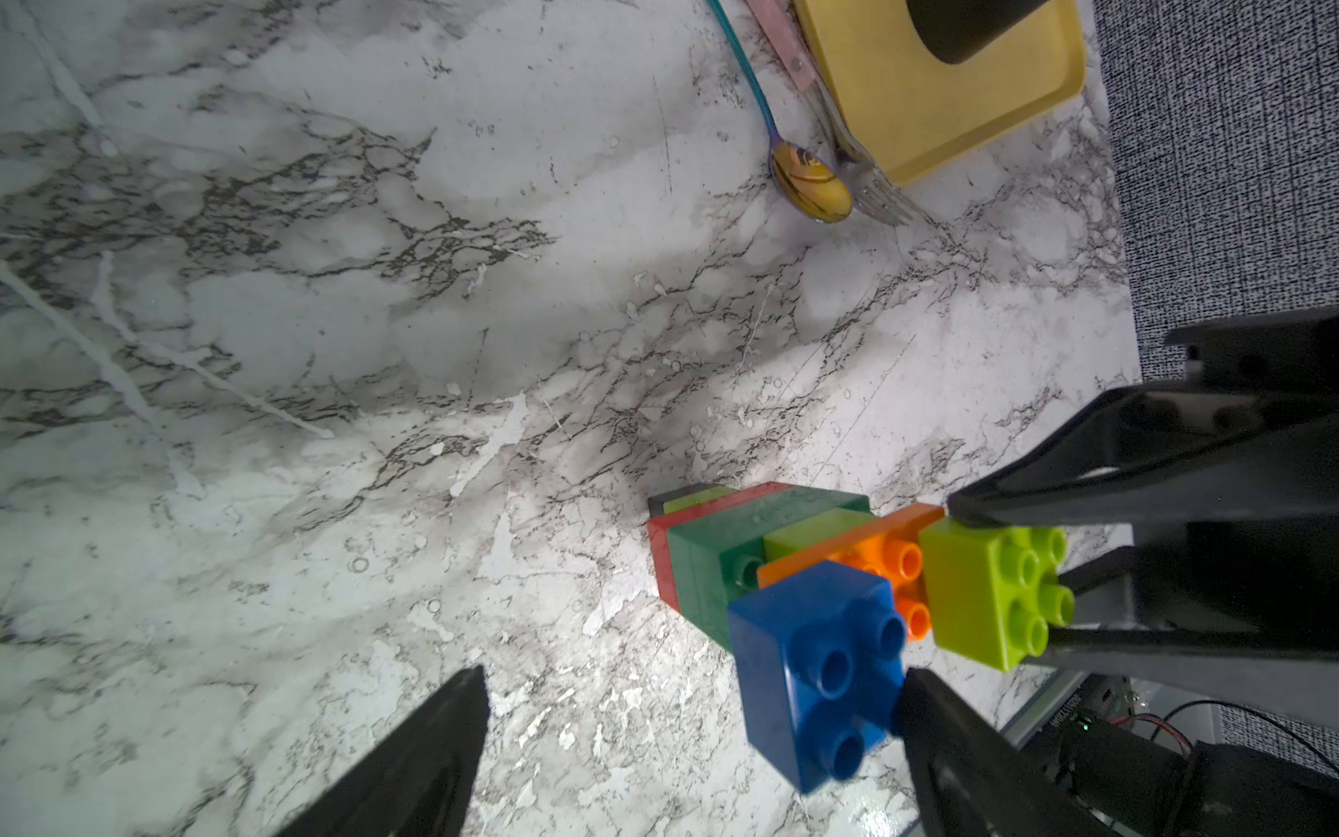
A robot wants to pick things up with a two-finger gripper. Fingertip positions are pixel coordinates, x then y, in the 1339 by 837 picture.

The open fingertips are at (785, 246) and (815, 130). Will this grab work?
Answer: Yes

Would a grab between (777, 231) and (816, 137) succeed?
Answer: Yes

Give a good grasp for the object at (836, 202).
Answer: [[786, 227], [817, 150]]

